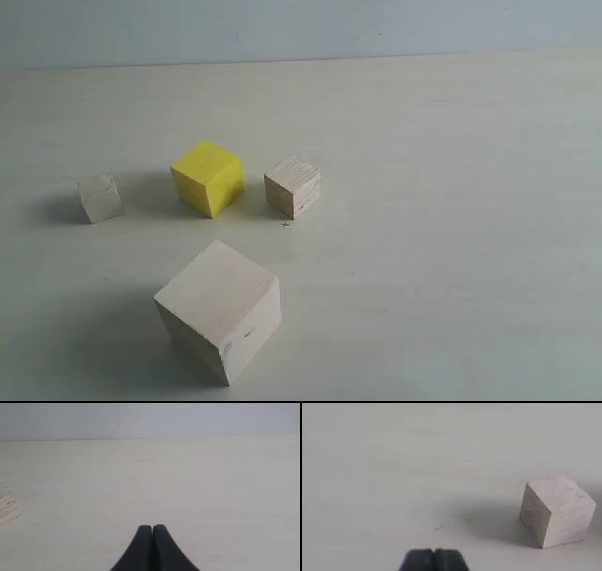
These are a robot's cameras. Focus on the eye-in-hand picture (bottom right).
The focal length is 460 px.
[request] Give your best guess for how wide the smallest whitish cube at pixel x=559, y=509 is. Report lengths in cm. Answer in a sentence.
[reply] The real-world width of the smallest whitish cube at pixel x=559, y=509 is close to 6.1 cm.
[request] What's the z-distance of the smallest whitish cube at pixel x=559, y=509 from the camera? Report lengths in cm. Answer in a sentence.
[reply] Looking through the camera, the smallest whitish cube at pixel x=559, y=509 is about 34.8 cm away.
